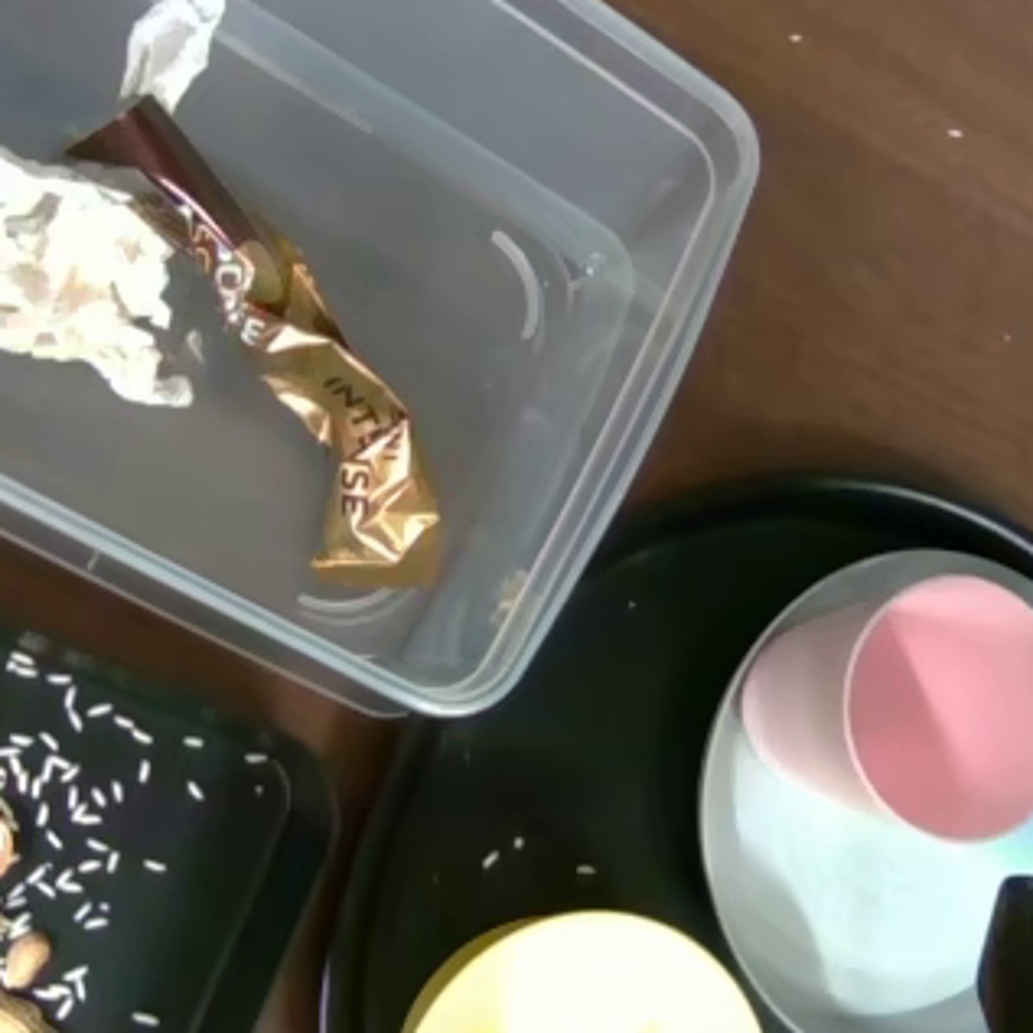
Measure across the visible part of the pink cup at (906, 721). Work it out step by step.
Real size ~ 7.4 cm
Endpoints: (874, 811), (958, 578)
Size in pixels = sqrt((958 - 874)**2 + (811 - 578)**2) = 248 px
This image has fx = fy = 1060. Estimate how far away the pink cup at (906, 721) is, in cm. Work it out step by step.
Distance from the camera = focal length * real size / size in pixels = 1060 * 7.4 / 248 = 31.6 cm
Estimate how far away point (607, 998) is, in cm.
35.2
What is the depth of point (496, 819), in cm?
35.4
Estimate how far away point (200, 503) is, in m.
0.339
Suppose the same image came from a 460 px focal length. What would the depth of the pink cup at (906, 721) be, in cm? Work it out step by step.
Distance from the camera = focal length * real size / size in pixels = 460 * 7.4 / 248 = 13.7 cm
